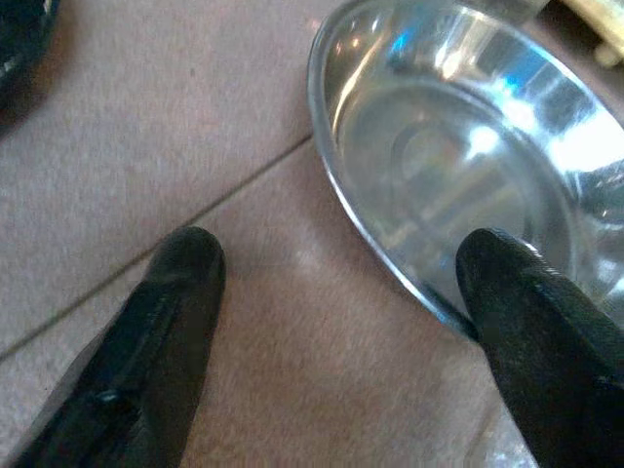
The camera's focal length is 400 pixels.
Relative to the camera, pixel [498, 205] is deeper than pixel [16, 305] by 7.5 centimeters.
The Euclidean distance from pixel [315, 95] to pixel [321, 83] measures 0.6 centimeters.
In terms of distance to the camera, between pixel [362, 133] and pixel [315, 95] the larger belongs to pixel [362, 133].
Pixel [464, 249] is at a depth of 9.8 centimeters.
The estimated depth of pixel [561, 213] from the camera is 17.8 centimeters.
The estimated distance from pixel [464, 249] to pixel [498, 205] is 8.6 centimeters.
Seen from the camera, pixel [321, 83] lies at a depth of 11.9 centimeters.
The direct distance between pixel [362, 133] and pixel [16, 305] works out to 12.5 centimeters.
